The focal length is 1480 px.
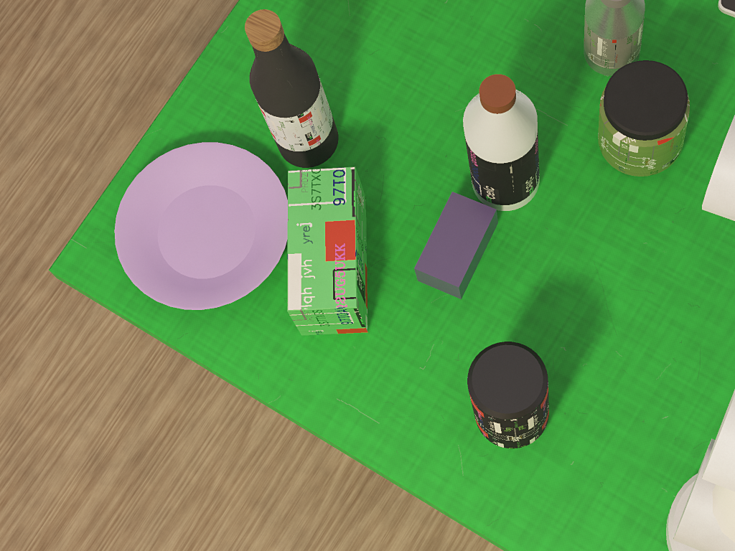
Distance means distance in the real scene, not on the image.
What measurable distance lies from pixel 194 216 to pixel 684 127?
466 mm

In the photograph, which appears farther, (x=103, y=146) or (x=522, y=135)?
(x=103, y=146)

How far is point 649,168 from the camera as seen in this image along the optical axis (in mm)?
1354

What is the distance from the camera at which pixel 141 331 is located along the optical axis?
2.135m

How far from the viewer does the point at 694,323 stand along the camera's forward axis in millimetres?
1326

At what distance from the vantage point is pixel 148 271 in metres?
1.393

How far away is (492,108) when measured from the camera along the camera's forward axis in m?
1.211

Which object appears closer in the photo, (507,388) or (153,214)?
(507,388)

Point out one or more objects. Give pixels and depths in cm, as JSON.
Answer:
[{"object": "jar", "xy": [643, 118], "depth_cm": 129.3}, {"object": "bottle", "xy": [502, 144], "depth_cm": 124.9}]

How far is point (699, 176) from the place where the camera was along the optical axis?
1.370 m

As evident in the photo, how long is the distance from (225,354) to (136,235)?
14.7cm

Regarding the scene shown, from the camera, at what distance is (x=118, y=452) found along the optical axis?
6.827 ft

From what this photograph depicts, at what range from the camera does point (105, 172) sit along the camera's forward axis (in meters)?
2.224

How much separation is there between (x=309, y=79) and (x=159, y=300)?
0.837 feet

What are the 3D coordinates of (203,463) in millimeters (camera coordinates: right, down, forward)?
(-229, 263, 2060)

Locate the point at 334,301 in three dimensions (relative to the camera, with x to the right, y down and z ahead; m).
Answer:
(-0.029, 0.023, 1.292)

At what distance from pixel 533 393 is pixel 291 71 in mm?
344

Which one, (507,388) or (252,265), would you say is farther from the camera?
(252,265)
